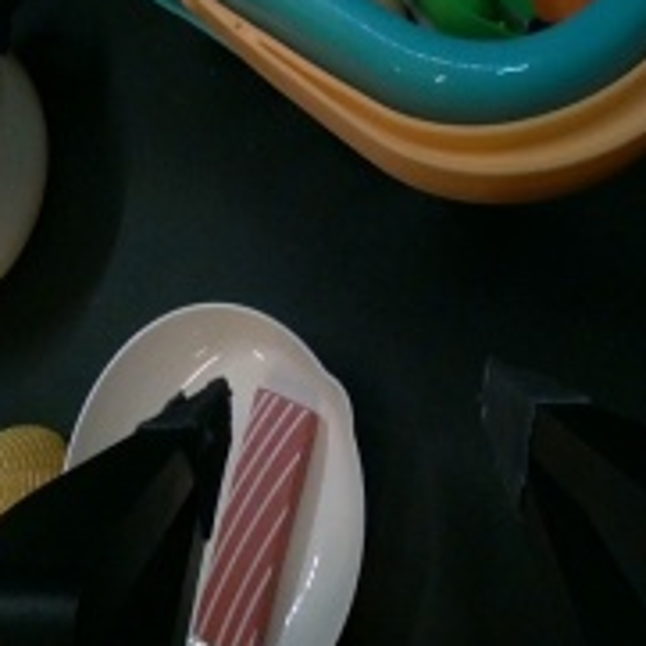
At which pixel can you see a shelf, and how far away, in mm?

I can't spot any shelf.

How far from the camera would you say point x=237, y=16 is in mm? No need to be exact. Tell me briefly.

Looking through the camera, point x=237, y=16 is about 128 mm away.

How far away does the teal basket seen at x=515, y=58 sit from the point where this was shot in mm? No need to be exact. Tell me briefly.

In camera coordinates, the teal basket seen at x=515, y=58 has a depth of 108 mm.

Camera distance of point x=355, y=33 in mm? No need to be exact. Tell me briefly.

From the viewpoint of this photo, point x=355, y=33 is 114 mm away.

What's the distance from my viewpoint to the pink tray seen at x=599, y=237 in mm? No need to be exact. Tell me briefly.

This photo doesn't show any pink tray.

